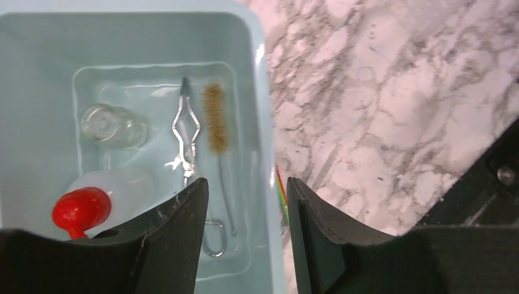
1. Is the claim 'the teal bin seen at x=94, y=51 is not on the left side of the photo' correct?
no
2. Is the part of the teal bin seen at x=94, y=51 lost if only the left half of the frame is kept?
no
